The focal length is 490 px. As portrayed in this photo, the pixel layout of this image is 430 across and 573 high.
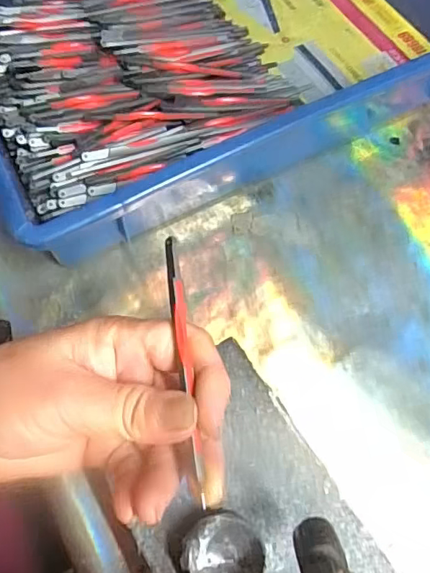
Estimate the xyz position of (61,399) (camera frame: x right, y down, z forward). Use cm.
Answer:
(-6.0, 4.4, 19.4)

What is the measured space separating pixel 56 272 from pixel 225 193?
14.5 centimetres

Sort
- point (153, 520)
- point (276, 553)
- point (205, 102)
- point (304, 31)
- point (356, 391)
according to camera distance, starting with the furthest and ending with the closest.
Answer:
point (304, 31)
point (205, 102)
point (356, 391)
point (276, 553)
point (153, 520)

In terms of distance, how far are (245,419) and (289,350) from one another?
0.09m

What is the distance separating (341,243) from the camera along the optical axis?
380 millimetres

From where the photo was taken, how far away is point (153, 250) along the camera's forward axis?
14.70 inches

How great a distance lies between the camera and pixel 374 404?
1.089 ft

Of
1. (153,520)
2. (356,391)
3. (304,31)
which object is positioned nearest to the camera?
(153,520)

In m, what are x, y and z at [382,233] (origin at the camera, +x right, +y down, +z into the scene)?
(0.131, -0.043, 0.384)

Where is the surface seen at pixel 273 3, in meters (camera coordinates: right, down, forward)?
(0.058, -0.282, 0.470)

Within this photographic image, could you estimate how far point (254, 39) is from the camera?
17.72 inches

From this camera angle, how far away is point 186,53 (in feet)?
1.30

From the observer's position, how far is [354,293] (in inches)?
14.25

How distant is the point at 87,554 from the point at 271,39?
17.40 inches

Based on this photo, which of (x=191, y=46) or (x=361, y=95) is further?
(x=191, y=46)

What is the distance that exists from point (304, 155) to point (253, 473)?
0.26 metres

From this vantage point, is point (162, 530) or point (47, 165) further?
point (47, 165)

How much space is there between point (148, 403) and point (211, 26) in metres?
0.36

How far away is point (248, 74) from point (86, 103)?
0.455ft

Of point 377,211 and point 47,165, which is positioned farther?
point 377,211

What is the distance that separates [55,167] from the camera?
1.101ft

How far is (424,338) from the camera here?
1.148 feet

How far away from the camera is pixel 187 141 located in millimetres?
362
